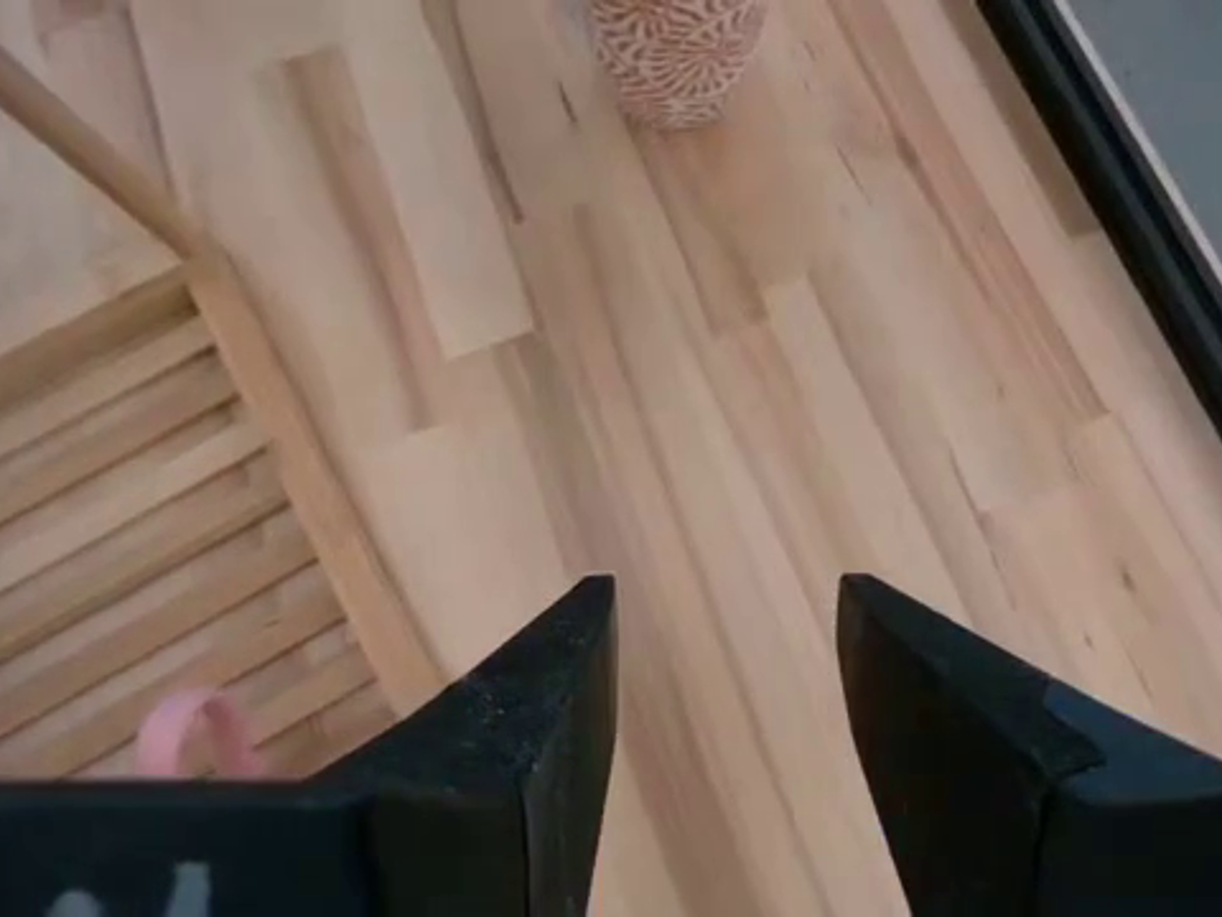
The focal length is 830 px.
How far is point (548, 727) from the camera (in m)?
0.066
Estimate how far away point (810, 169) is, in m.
0.383
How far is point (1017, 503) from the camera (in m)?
0.343
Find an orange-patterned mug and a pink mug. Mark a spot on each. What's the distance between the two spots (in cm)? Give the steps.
Orange-patterned mug: pixel (678, 47), depth ≈ 32.1 cm
Pink mug: pixel (184, 722), depth ≈ 24.5 cm
Gap across the image ≈ 28.2 cm
Depth gap = 32.1 - 24.5 = 7.6 cm
Straight-line distance = sqrt(gap across the image^2 + depth gap^2) = sqrt(28.2^2 + 7.6^2) = 29.2 cm
